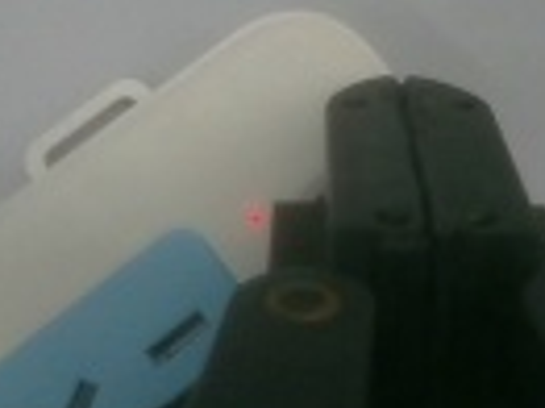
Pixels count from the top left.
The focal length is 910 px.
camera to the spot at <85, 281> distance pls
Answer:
111mm
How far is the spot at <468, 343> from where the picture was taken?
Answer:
83mm
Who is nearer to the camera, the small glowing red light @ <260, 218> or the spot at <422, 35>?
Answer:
The small glowing red light @ <260, 218>
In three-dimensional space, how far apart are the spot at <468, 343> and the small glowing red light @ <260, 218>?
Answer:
37mm
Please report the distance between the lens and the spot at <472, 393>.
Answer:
84mm
